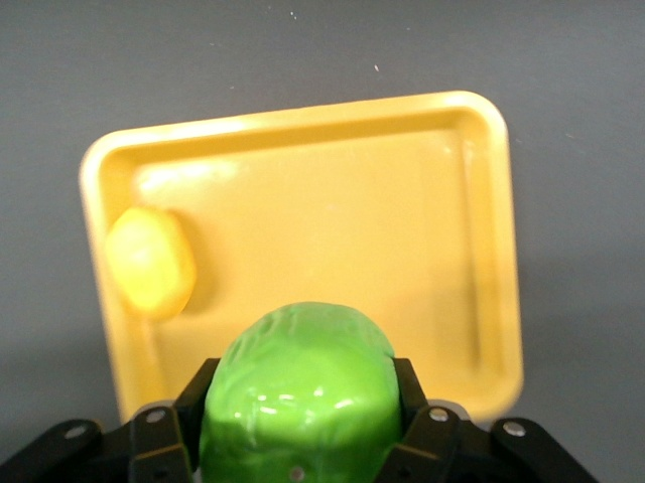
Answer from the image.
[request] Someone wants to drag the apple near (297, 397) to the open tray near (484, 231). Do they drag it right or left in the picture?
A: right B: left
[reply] A
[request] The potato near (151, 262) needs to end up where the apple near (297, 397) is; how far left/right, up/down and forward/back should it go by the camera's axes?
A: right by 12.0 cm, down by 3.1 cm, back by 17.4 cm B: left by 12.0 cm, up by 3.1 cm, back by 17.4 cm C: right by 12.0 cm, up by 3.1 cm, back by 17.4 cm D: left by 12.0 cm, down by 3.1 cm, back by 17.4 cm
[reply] A
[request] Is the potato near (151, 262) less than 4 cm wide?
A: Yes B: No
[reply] B
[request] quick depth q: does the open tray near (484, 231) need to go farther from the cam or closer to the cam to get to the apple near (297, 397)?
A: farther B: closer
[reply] B
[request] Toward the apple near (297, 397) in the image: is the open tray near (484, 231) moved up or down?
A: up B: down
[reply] B
